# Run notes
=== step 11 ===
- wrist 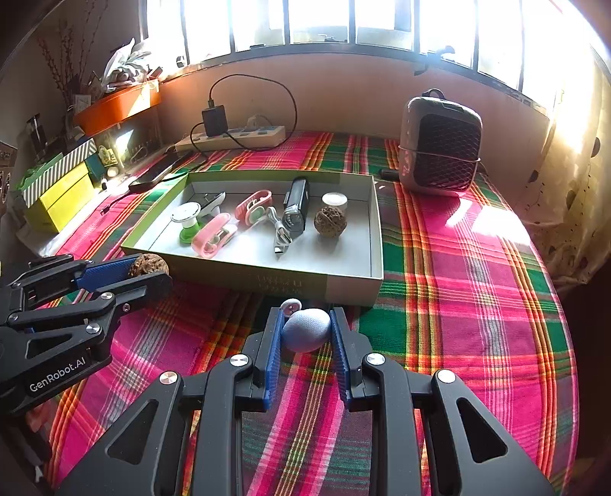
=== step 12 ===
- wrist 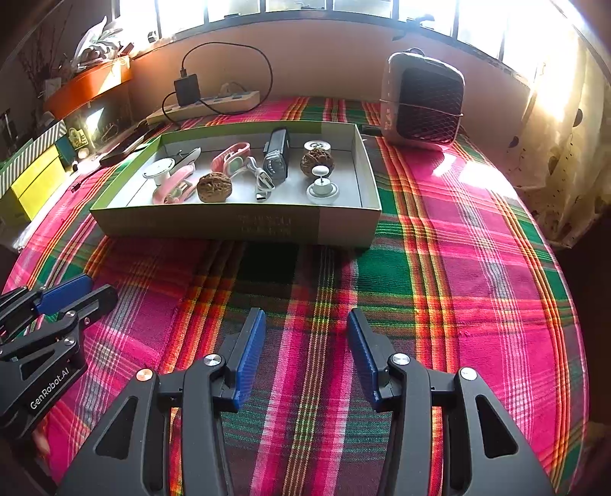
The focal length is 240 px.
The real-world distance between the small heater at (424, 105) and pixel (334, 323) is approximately 271mm.
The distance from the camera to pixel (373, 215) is 136mm.
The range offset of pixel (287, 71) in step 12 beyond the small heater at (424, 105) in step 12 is 179mm.
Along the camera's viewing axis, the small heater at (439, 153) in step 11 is 234mm out.
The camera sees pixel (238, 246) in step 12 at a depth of 161mm.
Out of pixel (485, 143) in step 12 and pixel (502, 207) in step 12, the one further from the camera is pixel (485, 143) in step 12.
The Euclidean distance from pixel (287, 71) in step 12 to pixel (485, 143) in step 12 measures 521mm.
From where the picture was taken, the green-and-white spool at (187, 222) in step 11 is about 217mm away.
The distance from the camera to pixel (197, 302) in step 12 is 133mm.
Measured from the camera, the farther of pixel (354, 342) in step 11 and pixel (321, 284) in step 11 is pixel (321, 284) in step 11.
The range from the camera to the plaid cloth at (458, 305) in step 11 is 165mm.
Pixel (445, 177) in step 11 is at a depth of 253mm.
